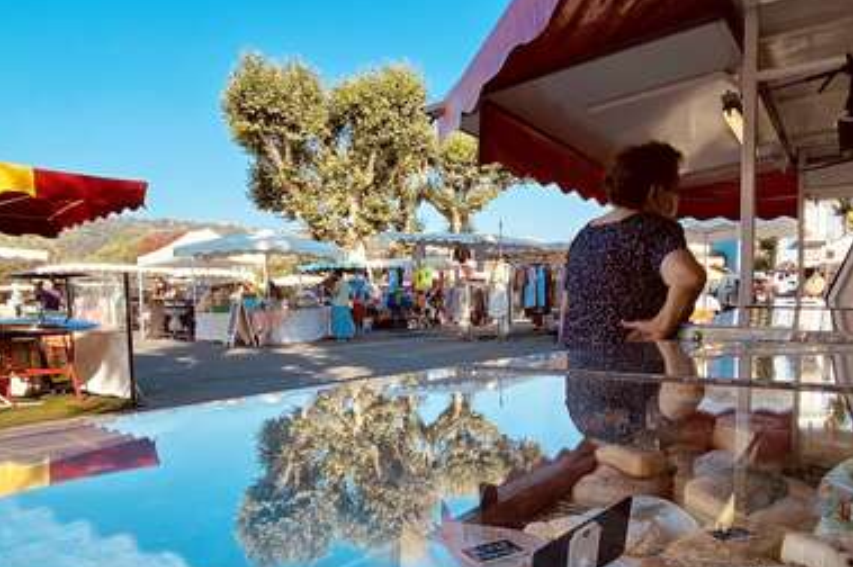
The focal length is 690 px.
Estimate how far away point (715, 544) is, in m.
0.995
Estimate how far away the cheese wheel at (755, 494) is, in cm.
120.3
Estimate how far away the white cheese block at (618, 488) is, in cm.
113.8
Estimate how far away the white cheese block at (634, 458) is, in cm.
116.9
